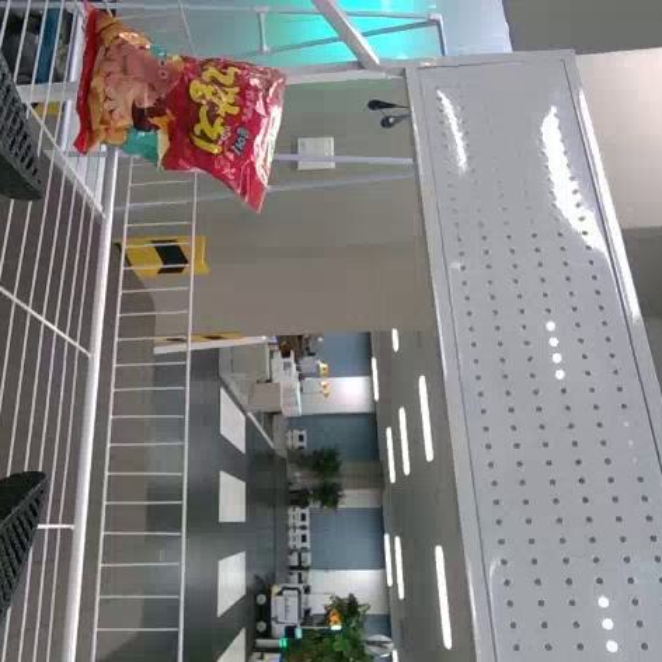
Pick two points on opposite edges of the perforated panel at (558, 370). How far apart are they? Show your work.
Physical size: about 19.1 cm
Opposite edges: (446, 387), (650, 357)
Apparent size = sqrt((650 - 446)^2 + (387 - 357)^2) = 206 px
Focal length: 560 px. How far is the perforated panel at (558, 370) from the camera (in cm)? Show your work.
Distance = focal length * physical size / apparent size = 560 * 19.1 / 206 = 51.9 cm
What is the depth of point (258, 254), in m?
1.732
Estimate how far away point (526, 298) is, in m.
0.536
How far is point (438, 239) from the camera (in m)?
0.564
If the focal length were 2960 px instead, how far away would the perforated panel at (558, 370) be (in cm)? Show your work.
Distance = focal length * physical size / apparent size = 2960 * 19.1 / 206 = 274.4 cm
